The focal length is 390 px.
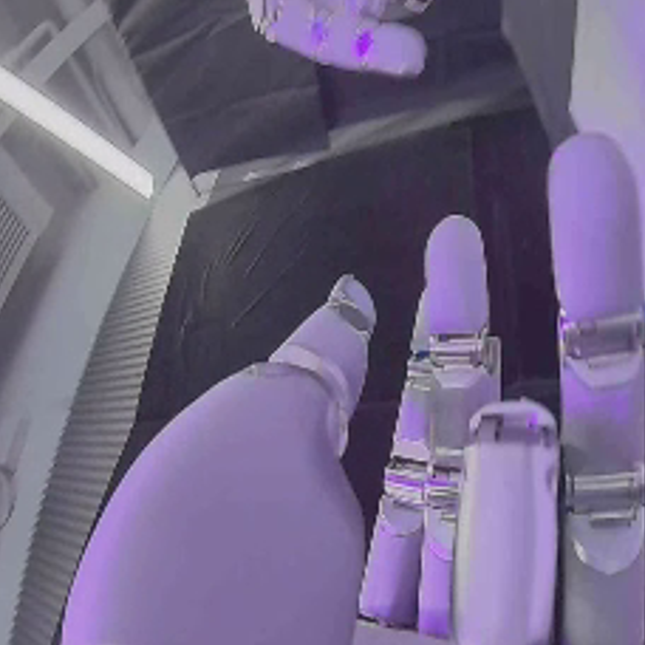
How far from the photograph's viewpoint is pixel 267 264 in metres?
1.150

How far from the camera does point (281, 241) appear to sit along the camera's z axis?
1170 mm

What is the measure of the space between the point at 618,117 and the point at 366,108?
107.1 centimetres

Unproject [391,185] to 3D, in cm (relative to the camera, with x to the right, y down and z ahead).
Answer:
(18.8, -30.9, 104.8)

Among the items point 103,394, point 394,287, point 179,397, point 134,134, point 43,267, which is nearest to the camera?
point 394,287

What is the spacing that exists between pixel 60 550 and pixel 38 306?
3.297 feet

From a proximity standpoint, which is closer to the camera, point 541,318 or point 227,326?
point 541,318

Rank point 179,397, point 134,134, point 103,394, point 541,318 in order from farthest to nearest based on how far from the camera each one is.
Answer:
point 134,134 → point 103,394 → point 179,397 → point 541,318

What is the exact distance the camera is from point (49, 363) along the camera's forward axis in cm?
153.0

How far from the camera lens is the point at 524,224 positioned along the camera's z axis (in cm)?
77.6

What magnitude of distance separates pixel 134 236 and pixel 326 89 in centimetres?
132.9

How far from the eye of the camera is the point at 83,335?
1651mm

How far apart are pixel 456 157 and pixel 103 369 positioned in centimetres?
141.5

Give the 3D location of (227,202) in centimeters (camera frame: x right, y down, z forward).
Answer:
(-37.5, -38.7, 150.2)

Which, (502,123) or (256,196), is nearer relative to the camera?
(502,123)

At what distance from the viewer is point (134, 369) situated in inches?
50.89

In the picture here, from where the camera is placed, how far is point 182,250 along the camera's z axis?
59.09 inches

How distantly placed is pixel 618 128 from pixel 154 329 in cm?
139.4

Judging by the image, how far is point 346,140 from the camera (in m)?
1.279

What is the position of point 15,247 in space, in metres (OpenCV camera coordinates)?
(-1.510, -0.353, 1.584)

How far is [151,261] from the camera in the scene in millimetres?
1640

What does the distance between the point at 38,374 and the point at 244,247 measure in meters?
1.116
